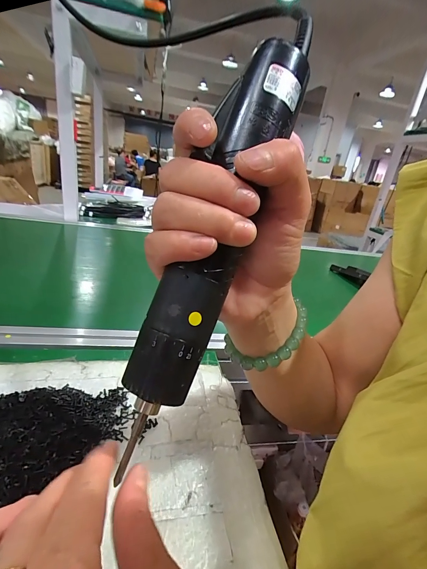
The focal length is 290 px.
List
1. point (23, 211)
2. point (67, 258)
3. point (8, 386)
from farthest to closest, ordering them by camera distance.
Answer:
point (23, 211)
point (67, 258)
point (8, 386)

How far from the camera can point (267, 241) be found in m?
0.158

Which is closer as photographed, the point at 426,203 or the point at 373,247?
the point at 426,203

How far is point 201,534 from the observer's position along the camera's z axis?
0.206 m

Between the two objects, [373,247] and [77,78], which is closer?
[77,78]

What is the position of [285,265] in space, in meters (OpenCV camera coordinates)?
(0.041, -0.011, 0.165)

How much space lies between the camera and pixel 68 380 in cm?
31.6

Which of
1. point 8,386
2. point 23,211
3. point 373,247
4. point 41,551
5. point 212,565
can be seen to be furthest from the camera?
point 373,247

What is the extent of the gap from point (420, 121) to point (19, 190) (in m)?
2.511

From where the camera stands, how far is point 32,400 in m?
0.260

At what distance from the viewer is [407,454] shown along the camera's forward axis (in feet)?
0.484

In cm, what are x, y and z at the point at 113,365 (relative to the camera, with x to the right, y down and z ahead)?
(-12.1, 9.7, 35.2)

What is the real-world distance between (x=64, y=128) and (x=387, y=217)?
6.698 ft

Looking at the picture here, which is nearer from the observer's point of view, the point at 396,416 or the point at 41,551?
the point at 41,551

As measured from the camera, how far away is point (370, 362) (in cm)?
24.1

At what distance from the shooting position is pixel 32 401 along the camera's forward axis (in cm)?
26.0

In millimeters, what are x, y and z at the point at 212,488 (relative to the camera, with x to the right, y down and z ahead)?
(-1, 165, 236)

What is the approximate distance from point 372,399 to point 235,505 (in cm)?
13.9

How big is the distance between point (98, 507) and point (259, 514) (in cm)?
17.0

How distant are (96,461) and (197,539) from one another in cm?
12.6

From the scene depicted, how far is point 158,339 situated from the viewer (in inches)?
5.24

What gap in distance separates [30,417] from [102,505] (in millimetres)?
181

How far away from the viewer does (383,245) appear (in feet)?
6.249
